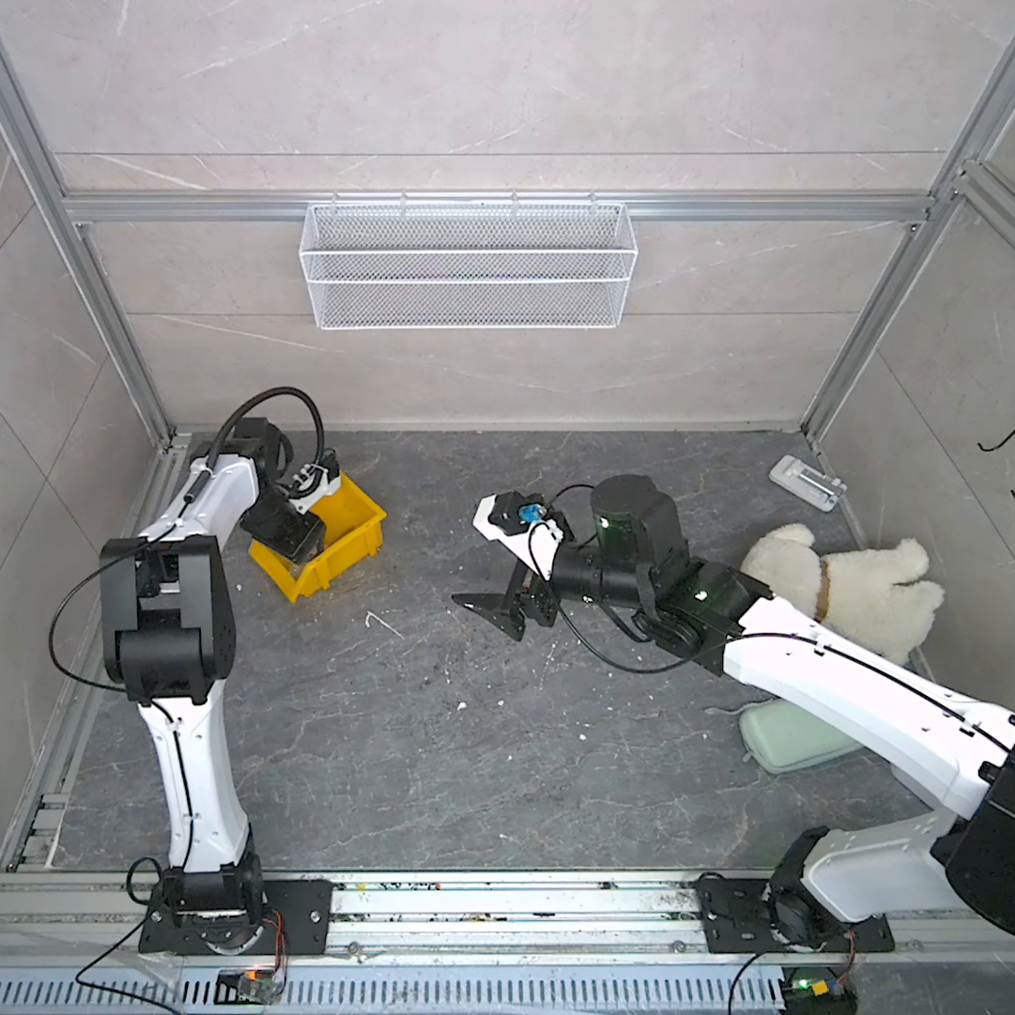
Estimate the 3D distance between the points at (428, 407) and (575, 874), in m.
0.77
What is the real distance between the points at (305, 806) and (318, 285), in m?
0.66
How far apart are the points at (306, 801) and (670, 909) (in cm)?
43.6
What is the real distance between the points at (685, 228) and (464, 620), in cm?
64.9
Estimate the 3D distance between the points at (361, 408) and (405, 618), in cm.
43.2
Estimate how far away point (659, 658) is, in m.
0.95
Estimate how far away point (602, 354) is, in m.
1.16
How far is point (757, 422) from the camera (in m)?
1.27
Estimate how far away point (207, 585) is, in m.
0.56
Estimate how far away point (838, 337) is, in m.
1.13
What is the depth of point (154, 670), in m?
0.57
